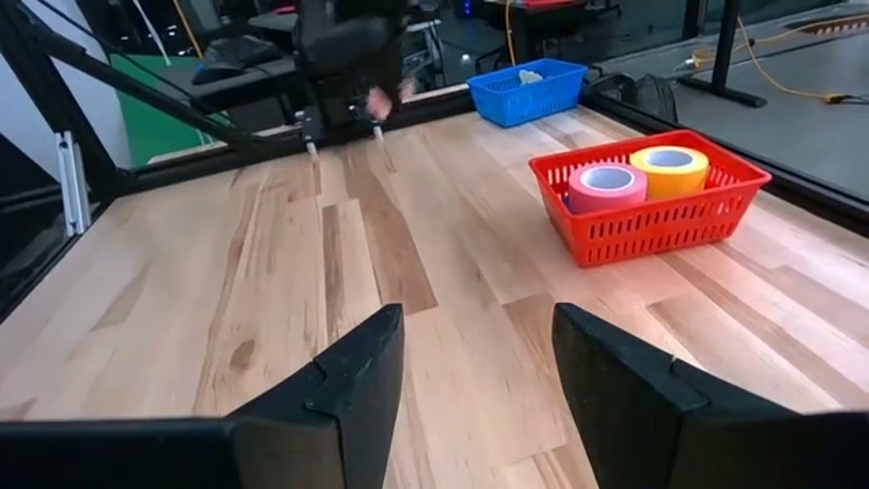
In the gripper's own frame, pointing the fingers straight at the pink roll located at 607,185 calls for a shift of 12.5 cm to the right and 2.4 cm down.
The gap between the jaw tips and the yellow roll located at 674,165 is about 32.8 cm.
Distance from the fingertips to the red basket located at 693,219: 29.1 cm.
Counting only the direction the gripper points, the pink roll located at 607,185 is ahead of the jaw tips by 25.8 cm.
